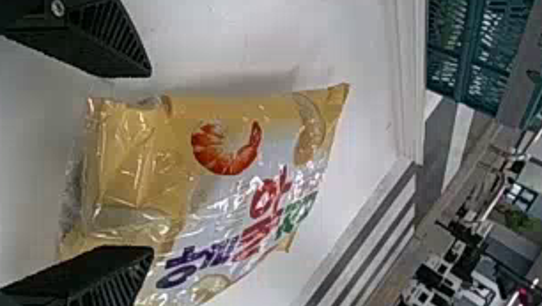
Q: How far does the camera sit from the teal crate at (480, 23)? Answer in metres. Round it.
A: 0.41 metres.
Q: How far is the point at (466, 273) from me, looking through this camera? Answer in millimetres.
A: 9031 millimetres.
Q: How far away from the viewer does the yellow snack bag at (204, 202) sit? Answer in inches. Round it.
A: 9 inches.
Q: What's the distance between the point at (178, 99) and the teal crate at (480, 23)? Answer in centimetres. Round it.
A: 35 centimetres.
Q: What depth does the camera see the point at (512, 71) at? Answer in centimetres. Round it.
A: 42 centimetres.
